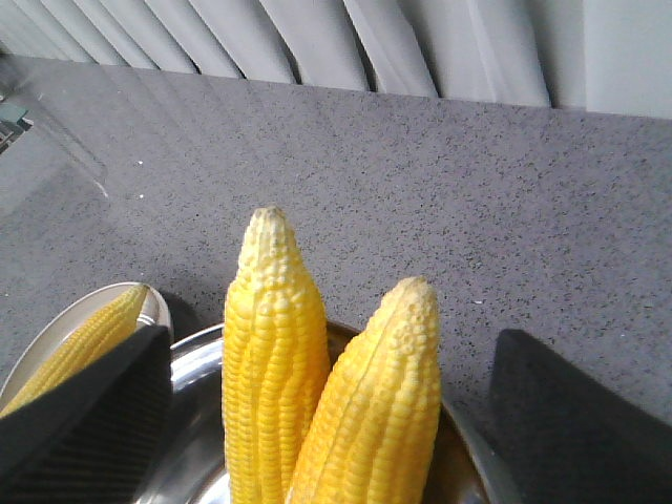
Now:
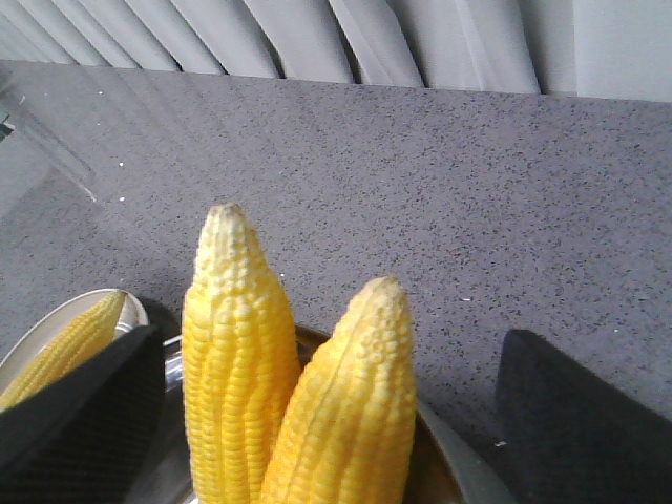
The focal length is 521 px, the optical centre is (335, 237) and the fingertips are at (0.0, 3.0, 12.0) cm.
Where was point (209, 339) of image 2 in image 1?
[251, 329]
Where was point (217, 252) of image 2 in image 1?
[261, 250]
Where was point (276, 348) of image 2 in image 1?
[310, 339]
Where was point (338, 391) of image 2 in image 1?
[372, 378]
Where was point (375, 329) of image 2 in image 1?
[406, 323]
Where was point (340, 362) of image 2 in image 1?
[374, 352]
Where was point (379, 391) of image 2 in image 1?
[409, 379]
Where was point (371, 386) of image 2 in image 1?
[402, 375]
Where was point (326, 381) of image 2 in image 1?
[360, 369]
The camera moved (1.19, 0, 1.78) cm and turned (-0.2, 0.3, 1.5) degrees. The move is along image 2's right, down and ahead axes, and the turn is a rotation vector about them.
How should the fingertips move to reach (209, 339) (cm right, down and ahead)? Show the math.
Match in image 1: (251, 329)
Lens distortion: small
Without the rotation = (251, 329) rotated by (0.2, -0.3, -1.5) degrees = (251, 329)
Parallax in x = 251 - 209 = 42 px
Pixels from centre = 251 - 335 = -84 px
Depth = (focal length · move right - pixels from centre · move ahead) / parallax = (521 · 1.19 - (-84) · 1.78) / 42 = (619.99 - (-149.52)) / 42 = 769.51 / 42 = 18.3 cm
Right of the camera = (x - centre x) · depth / focal length = (209 - 335) · 18.3 / 521 = -4.4 cm
Down from the camera = (y - centre y) · depth / focal length = (339 - 237) · 18.3 / 521 = 3.6 cm
From the fingertips = (right, down, depth) - fingertips = (-4.4, 3.6, 18.3) - (0.0, 3.0, 12.0) = (-4.4, 0.6, 6.3) cm
Between the fingers? no
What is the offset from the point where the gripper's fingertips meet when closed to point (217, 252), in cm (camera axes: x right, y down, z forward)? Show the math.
Match in image 1: (261, 250)
Lens distortion: small
Without the rotation = (261, 250) rotated by (0.2, -0.3, -1.5) degrees = (259, 250)
Parallax in x = 259 - 217 = 42 px
Pixels from centre = 259 - 335 = -76 px
Depth = (focal length · move right - pixels from centre · move ahead) / parallax = (521 · 1.19 - (-76) · 1.78) / 42 = (619.99 - (-135.28)) / 42 = 755.27 / 42 = 18.0 cm
Right of the camera = (x - centre x) · depth / focal length = (217 - 335) · 18.0 / 521 = -4.1 cm
Down from the camera = (y - centre y) · depth / focal length = (252 - 237) · 18.0 / 521 = 0.5 cm
From the fingertips = (right, down, depth) - fingertips = (-4.1, 0.5, 18.0) - (0.0, 3.0, 12.0) = (-4.1, -2.5, 6.0) cm
Between the fingers? no
